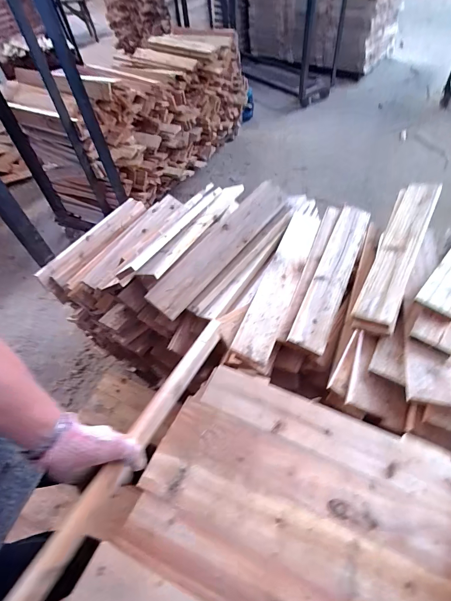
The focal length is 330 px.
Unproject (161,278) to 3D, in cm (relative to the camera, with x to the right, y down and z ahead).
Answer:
(-16.6, -5.8, 88.5)

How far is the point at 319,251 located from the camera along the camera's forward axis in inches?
33.50

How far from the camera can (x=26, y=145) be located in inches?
74.44

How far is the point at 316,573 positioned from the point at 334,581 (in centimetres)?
2.5

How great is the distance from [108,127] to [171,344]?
1406mm

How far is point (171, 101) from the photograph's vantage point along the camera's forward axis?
6.671 feet

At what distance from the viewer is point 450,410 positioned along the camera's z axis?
57.3cm

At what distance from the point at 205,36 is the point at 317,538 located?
281.1cm

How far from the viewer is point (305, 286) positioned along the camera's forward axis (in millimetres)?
777

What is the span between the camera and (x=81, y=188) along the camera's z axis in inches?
76.22

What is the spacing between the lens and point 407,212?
32.68 inches

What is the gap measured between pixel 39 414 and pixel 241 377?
0.34m

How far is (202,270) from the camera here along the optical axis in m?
0.89

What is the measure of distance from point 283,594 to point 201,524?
0.14 metres

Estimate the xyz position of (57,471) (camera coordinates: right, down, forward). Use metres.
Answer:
(-0.220, 0.226, 0.440)

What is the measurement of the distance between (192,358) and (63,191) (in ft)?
6.01

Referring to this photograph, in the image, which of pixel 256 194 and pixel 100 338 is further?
pixel 100 338

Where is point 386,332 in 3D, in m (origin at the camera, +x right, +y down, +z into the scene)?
(0.336, 0.067, 0.645)

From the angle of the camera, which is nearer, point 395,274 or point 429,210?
point 395,274

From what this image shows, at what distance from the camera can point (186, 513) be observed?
490 millimetres

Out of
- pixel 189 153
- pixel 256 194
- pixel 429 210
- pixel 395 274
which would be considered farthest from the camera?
pixel 189 153

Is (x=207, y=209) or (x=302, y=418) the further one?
(x=207, y=209)

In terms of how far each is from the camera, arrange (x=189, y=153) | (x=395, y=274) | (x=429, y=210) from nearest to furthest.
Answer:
(x=395, y=274) < (x=429, y=210) < (x=189, y=153)
